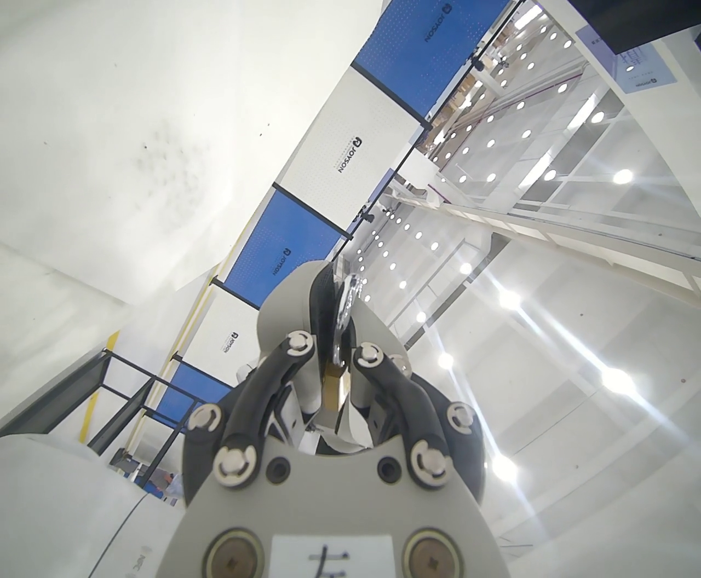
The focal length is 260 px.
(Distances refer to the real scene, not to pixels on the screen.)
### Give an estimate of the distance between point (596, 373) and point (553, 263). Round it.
324 cm

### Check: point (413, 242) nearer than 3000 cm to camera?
yes

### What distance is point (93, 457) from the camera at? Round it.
37 cm

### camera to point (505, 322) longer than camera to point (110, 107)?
yes

